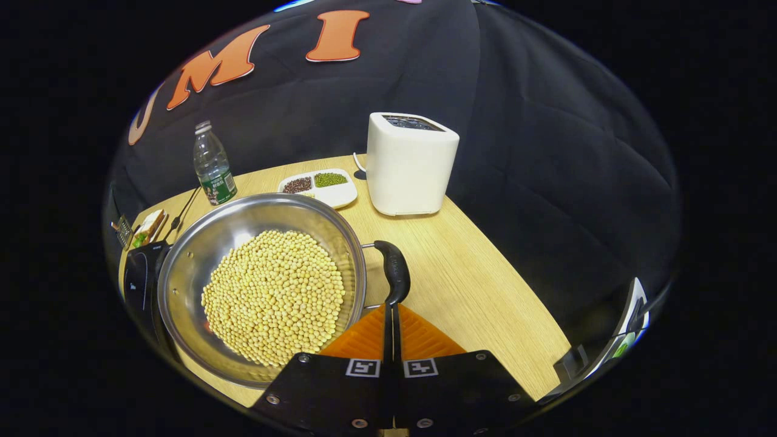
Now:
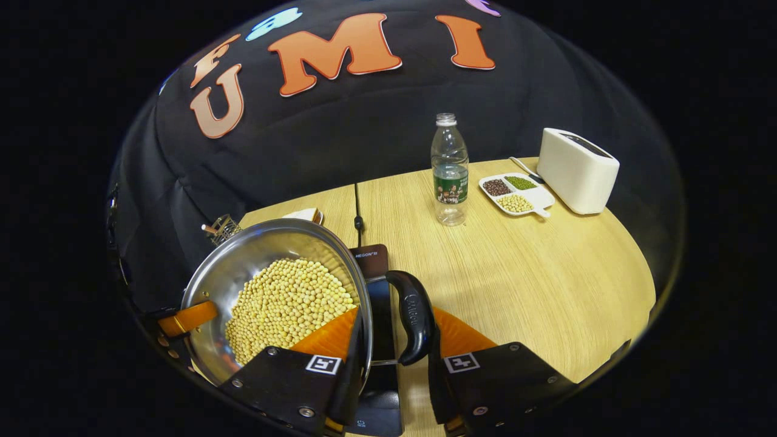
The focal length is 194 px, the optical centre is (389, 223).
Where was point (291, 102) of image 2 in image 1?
[171, 114]
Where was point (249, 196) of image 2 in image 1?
[143, 197]
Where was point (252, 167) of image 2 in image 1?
[144, 172]
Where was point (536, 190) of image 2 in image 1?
[340, 186]
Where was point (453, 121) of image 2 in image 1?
[207, 129]
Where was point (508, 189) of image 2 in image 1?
[309, 187]
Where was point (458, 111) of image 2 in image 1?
[301, 109]
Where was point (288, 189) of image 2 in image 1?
[163, 192]
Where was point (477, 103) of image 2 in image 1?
[322, 97]
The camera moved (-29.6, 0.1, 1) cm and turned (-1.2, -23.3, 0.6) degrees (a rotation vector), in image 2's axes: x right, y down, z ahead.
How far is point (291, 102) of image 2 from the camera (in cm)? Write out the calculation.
Match in image 1: (171, 114)
Lens distortion: too large to triangulate
Depth ~ 38.7 cm
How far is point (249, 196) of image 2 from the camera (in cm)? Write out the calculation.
Match in image 1: (143, 197)
Lens distortion: too large to triangulate
Depth ~ 57.2 cm
